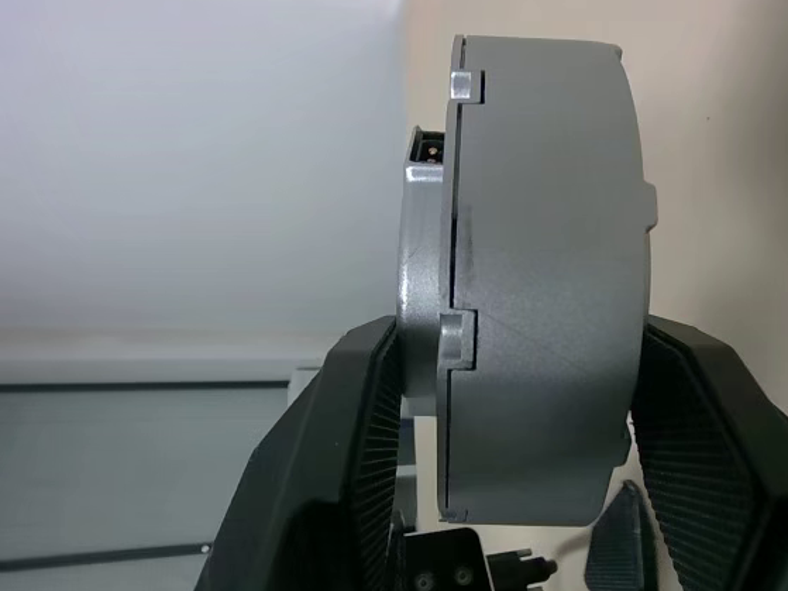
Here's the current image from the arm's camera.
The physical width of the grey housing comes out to 39 mm.
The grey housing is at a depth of 80 mm.
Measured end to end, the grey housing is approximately 86 mm.
